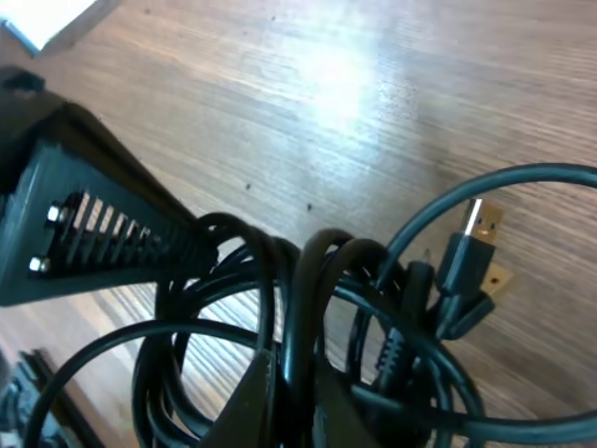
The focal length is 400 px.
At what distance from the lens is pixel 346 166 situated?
262 mm

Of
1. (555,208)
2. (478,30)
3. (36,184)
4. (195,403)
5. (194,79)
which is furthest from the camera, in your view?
(194,79)

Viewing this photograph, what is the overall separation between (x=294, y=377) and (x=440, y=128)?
192 mm

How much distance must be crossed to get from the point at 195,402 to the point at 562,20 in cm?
34.5

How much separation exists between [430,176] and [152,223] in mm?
157

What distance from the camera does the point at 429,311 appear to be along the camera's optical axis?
0.13 meters

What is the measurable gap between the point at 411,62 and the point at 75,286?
21.5 centimetres

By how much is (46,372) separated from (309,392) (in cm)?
46.7

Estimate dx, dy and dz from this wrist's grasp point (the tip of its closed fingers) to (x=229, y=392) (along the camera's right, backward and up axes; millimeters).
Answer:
(-51, -207, -92)

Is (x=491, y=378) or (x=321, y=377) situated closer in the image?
(x=321, y=377)

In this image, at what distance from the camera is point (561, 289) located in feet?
0.64

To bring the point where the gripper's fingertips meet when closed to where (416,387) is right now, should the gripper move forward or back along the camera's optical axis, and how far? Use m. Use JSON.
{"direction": "forward", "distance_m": 0.037}

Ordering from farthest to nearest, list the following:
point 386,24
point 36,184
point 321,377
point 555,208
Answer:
point 386,24 > point 555,208 > point 36,184 > point 321,377

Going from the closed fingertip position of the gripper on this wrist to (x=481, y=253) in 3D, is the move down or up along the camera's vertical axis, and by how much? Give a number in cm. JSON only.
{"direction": "up", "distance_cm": 2.5}

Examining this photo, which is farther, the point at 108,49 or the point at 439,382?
the point at 108,49

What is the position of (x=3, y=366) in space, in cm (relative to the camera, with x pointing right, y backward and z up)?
(-156.6, -210.2, -75.5)

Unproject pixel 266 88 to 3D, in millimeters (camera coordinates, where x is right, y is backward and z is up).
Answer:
(-24, -303, 102)

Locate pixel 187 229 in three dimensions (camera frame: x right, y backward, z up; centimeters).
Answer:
(-4.4, -15.8, -0.2)

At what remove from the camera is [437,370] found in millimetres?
127

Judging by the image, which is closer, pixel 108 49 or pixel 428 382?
pixel 428 382

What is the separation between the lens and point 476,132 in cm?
22.0

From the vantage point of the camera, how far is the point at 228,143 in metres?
0.32

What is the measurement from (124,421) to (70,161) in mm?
326

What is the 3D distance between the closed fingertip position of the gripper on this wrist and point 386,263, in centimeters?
5.5

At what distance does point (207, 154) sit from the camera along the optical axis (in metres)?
0.33

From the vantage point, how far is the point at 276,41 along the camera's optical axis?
0.30 metres

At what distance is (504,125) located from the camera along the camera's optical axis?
21.3 cm
